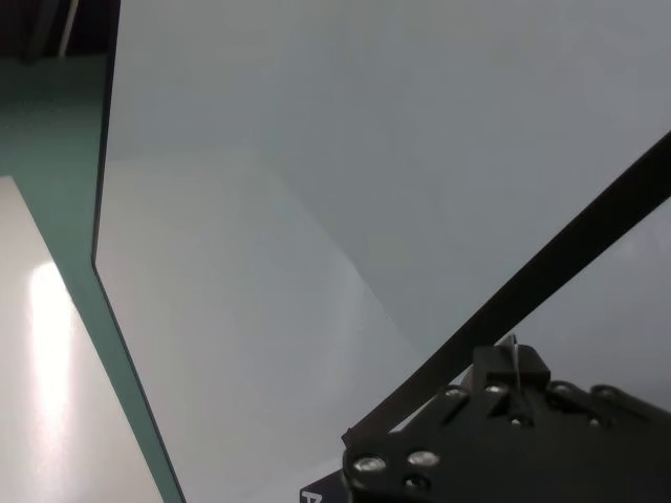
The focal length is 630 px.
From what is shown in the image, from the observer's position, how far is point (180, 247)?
60.3cm

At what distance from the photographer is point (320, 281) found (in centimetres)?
38.8

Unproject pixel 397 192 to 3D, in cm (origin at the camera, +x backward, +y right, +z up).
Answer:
(-30.6, 2.5, 3.3)

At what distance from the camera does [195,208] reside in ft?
1.791

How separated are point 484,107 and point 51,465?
4.220ft

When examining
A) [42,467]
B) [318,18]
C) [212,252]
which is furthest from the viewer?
[42,467]

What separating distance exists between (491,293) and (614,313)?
0.052 m

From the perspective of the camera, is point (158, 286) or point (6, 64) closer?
point (158, 286)

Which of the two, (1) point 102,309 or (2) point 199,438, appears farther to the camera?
(1) point 102,309

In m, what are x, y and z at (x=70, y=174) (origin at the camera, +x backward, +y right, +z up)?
(-2.243, -0.963, 0.301)

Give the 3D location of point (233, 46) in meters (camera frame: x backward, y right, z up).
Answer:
(-0.420, -0.074, 0.141)

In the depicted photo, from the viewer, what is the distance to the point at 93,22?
2574mm

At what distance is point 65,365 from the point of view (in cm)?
146.3

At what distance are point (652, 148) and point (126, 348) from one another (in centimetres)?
84.8

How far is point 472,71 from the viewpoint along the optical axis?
253 mm

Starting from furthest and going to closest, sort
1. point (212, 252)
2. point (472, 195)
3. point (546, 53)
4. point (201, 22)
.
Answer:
point (212, 252) > point (201, 22) > point (472, 195) > point (546, 53)

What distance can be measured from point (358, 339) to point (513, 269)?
0.131 meters

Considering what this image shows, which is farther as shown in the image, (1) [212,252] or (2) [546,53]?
(1) [212,252]

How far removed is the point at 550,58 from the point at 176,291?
0.500 meters

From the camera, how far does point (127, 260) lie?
0.798 metres

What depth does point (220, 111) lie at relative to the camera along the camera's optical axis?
46.0 centimetres

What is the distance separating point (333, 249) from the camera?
14.43 inches

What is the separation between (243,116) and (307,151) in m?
0.084
